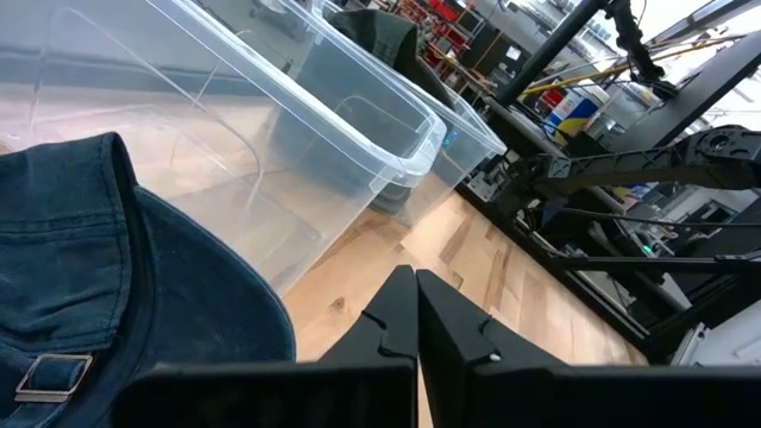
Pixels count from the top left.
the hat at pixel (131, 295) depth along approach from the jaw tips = 6.5 centimeters.
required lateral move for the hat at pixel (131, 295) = Left.
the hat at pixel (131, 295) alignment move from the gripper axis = 13.4 centimeters left, then 4.4 centimeters down.
